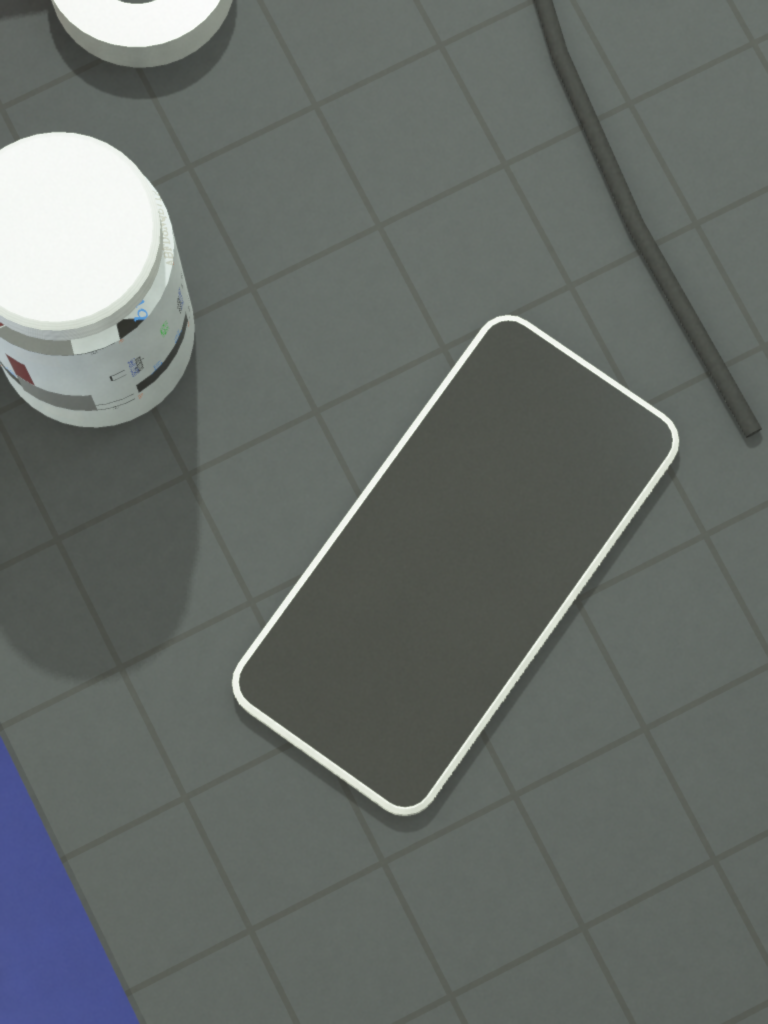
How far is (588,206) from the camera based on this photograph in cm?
93.7

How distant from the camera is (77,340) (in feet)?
2.713

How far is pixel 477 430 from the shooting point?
2.999 feet

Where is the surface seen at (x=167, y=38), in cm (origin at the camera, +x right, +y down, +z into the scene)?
(-6.9, -15.0, 92.9)

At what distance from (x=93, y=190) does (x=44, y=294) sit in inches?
1.29

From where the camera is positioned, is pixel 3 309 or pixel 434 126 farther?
pixel 434 126

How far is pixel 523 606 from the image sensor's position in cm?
90.3

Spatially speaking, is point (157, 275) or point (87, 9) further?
point (87, 9)

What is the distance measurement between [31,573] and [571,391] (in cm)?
17.8

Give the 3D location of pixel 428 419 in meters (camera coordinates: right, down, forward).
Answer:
(0.014, -0.029, 0.915)

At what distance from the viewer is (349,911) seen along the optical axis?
89.3cm

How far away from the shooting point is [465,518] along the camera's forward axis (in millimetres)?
909

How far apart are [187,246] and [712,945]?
0.274m

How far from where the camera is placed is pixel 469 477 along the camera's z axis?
35.88 inches

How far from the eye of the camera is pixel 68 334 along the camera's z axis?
2.681 feet

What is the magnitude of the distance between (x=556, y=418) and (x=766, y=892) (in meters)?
0.160
